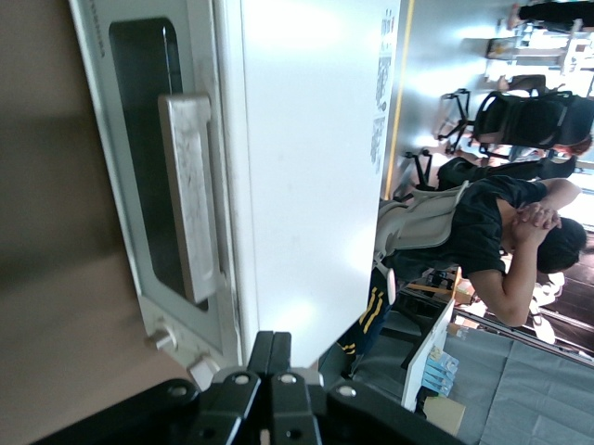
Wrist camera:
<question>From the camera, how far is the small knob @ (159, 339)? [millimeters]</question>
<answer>362 mm</answer>
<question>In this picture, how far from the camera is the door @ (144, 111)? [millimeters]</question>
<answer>264 mm</answer>
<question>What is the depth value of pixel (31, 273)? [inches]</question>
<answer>12.9 in</answer>
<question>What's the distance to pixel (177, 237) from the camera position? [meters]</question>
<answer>0.229 m</answer>
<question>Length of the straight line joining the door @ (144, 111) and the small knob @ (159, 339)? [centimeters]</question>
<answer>22.6 cm</answer>
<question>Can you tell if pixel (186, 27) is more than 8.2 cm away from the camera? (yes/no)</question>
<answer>Yes</answer>
